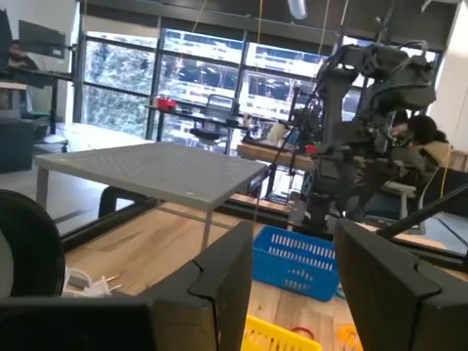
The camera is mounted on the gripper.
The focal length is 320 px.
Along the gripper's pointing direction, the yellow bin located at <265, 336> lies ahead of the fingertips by 5.7 in.
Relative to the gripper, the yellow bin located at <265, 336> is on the left.
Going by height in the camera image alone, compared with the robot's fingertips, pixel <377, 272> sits lower.
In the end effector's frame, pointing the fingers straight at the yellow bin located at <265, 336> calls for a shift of 0.6 in to the left and 7.9 in down.
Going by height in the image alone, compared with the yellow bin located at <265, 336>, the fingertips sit higher.
